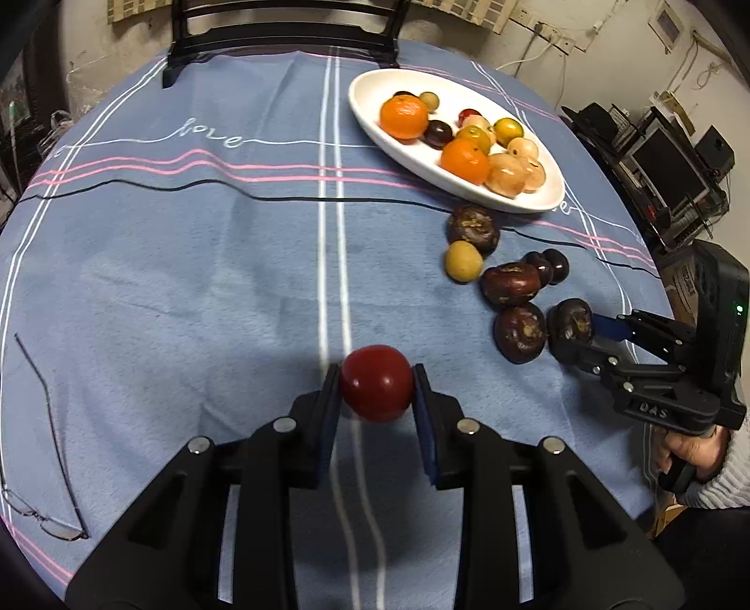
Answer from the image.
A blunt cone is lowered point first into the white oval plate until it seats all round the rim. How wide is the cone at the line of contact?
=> 247mm
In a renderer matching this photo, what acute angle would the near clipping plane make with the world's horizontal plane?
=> 29°
